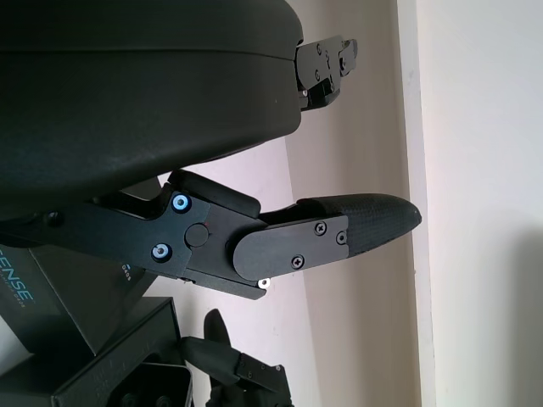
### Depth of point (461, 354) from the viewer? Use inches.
Approximately 20.4 inches.

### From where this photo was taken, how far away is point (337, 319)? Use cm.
Looks like 55.0 centimeters.

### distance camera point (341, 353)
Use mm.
567 millimeters or so.

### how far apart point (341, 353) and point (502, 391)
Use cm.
Just about 25.0 centimeters.

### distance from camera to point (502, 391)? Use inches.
Point (502, 391) sits about 20.3 inches away.

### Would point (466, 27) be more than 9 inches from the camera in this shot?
yes

